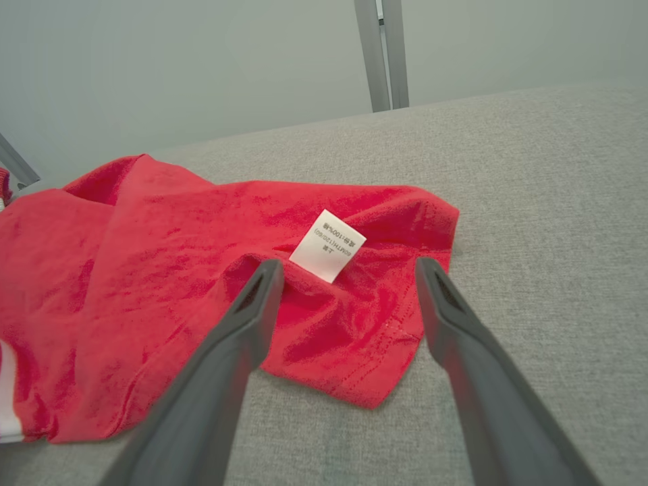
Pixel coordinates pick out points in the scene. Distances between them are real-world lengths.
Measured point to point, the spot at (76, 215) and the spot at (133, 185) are 5.2 cm apart.
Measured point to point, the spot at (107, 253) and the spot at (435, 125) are 28.5 cm apart.
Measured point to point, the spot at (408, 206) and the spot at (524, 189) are 9.5 cm apart.
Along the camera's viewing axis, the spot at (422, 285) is 9.8 cm out.
